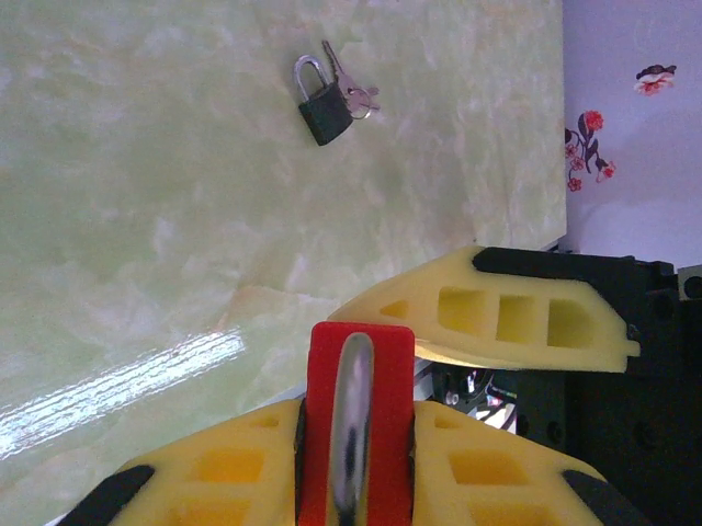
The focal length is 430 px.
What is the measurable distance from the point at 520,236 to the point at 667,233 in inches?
9.97

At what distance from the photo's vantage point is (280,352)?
269 millimetres

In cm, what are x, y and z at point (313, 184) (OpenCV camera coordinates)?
(-2.4, -5.0, 27.9)

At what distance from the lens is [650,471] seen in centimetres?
10.3

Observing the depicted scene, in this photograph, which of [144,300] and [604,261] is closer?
[604,261]

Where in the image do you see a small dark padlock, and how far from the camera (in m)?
[325, 115], 0.268 m

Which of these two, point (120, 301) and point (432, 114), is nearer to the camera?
point (120, 301)

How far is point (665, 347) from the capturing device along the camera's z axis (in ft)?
0.315

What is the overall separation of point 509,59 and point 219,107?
1.201 feet

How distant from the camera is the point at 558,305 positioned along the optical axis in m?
0.097

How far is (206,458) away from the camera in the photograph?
0.230 ft

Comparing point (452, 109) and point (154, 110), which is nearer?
point (154, 110)

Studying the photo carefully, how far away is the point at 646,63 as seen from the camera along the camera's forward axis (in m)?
0.563

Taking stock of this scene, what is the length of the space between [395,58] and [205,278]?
0.732 ft

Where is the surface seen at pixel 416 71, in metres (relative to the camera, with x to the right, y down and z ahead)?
(0.053, -0.155, 0.348)

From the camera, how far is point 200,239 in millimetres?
226

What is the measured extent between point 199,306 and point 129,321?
0.115 feet

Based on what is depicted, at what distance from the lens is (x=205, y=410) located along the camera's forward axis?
0.769ft
